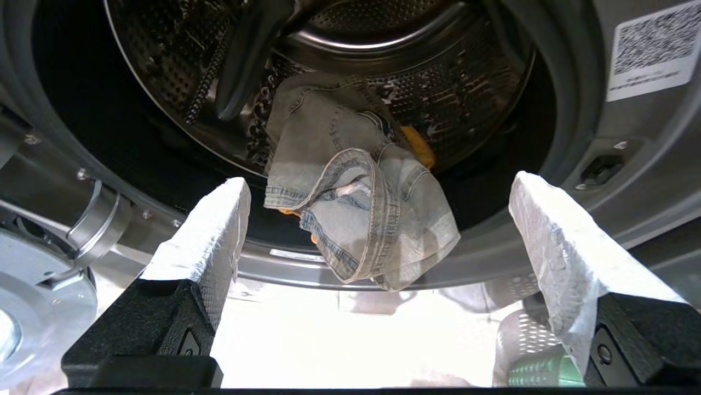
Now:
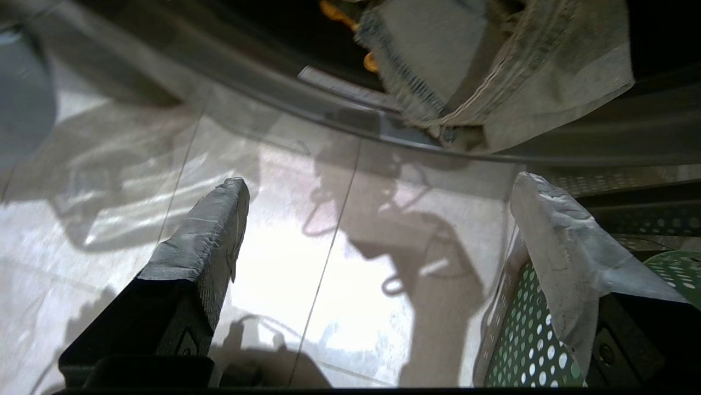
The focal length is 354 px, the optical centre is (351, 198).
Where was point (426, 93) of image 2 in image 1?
[347, 258]
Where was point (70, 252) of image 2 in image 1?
out of view
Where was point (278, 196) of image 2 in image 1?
[276, 349]
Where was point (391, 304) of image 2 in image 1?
out of view
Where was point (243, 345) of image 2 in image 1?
out of view
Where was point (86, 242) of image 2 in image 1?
out of view
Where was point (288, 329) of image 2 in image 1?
out of view
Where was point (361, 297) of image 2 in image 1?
out of view
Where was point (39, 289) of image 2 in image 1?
out of view
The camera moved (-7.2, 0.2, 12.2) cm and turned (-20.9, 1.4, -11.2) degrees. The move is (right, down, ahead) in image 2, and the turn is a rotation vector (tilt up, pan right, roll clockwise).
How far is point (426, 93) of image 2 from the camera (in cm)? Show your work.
Match in image 1: (347, 258)
Lens distortion: small
Corrected for the turn = (347, 258) rotated by (20.9, -1.4, 11.2) degrees = (339, 125)
Shift in x = 339 - 426 = -87 px
Pixels from centre = 339 - 351 = -12 px
Depth = (focal length * move right - pixels from centre * move ahead) / shift = (354 * (-7.2) - (-12) * 12.2) / (-87) = (-2548.8 - (-146.4)) / (-87) = -2402.4 / (-87) = 27.6 cm
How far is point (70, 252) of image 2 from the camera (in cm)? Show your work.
Match in image 1: out of view, so can't triangulate
Estimated depth: about 72.7 cm
